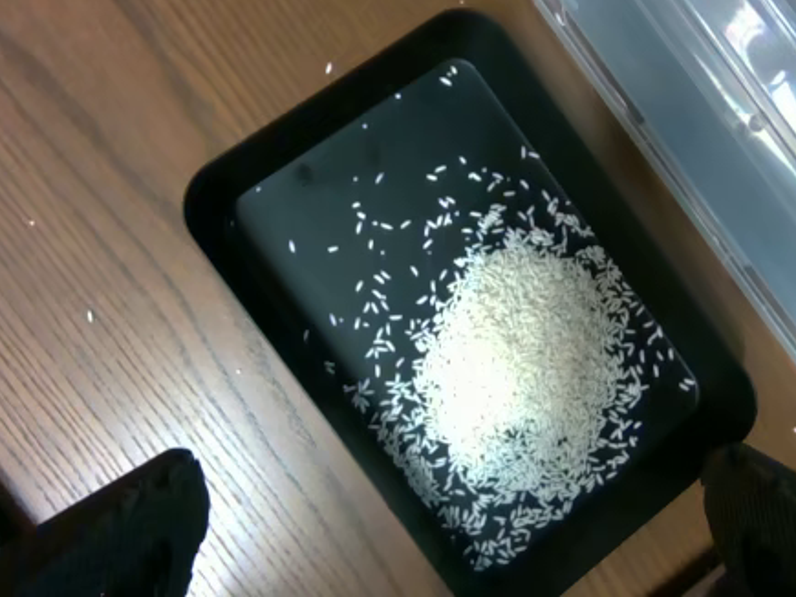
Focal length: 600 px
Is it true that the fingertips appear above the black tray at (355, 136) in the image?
no
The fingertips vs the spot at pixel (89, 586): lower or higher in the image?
higher
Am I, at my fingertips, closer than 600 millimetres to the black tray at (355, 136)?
yes
